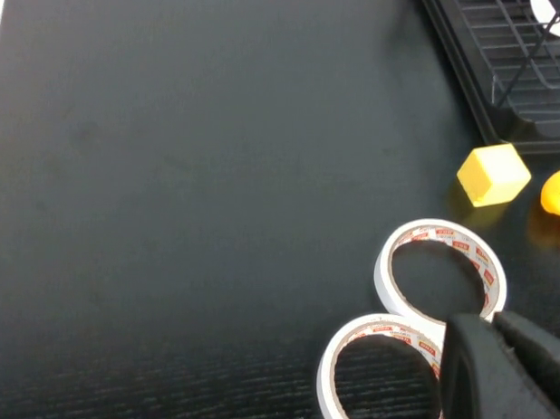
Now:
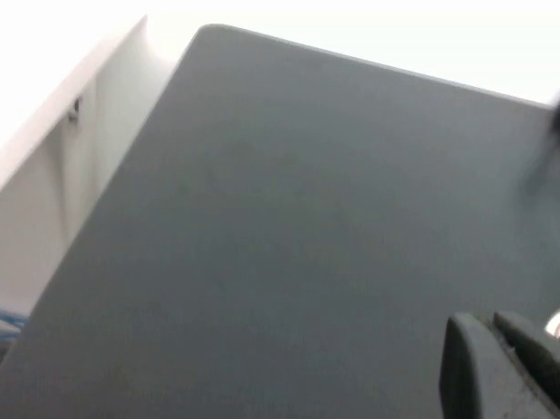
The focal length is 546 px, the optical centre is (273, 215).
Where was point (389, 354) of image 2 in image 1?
[254, 318]
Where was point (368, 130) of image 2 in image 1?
[214, 60]
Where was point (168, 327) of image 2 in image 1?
[58, 361]
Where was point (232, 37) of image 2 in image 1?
out of view
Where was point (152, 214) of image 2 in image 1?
[16, 245]
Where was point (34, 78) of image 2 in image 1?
out of view
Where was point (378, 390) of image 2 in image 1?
[247, 356]
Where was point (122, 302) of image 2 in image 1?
[12, 351]
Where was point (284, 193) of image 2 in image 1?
[139, 173]
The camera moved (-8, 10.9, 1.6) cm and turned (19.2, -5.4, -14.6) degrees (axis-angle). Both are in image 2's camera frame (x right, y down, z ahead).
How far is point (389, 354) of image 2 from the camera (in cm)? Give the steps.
In image 1: (254, 318)
Lens distortion: small
Without the rotation = (254, 318) rotated by (-19.2, 5.4, 14.6) degrees = (252, 524)
Disparity in y = 524 − 354 = 170 px
Pixels from centre = 524 − 215 = 309 px
Depth = (focal length × move down − pixels from centre × move ahead) ÷ disparity = (546 × 10.9 − 309 × 1.6) ÷ 170 = (5951.4 − 494.4) ÷ 170 = 5457 ÷ 170 = 32.1 cm
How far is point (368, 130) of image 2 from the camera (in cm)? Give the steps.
In image 1: (214, 60)
Lens distortion: small
Without the rotation = (214, 60) rotated by (-19.2, 5.4, 14.6) degrees = (283, 242)
Disparity in y = 242 − 130 = 112 px
Pixels from centre = 242 − 215 = 27 px
Depth = (focal length × move down − pixels from centre × move ahead) ÷ disparity = (546 × 10.9 − 27 × 1.6) ÷ 112 = (5951.4 − 43.2) ÷ 112 = 5908.2 ÷ 112 = 52.8 cm
